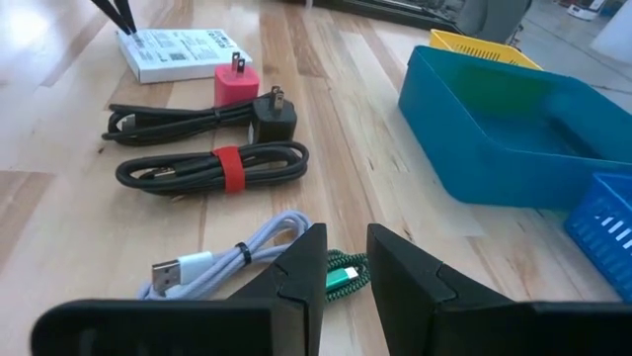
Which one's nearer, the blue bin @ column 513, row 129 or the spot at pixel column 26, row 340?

The spot at pixel column 26, row 340

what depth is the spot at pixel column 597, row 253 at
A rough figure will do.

26 centimeters

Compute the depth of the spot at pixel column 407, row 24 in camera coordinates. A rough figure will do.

66 centimeters

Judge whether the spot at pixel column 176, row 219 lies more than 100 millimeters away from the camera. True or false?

True

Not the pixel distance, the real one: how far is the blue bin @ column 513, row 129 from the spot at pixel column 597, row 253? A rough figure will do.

21 centimeters

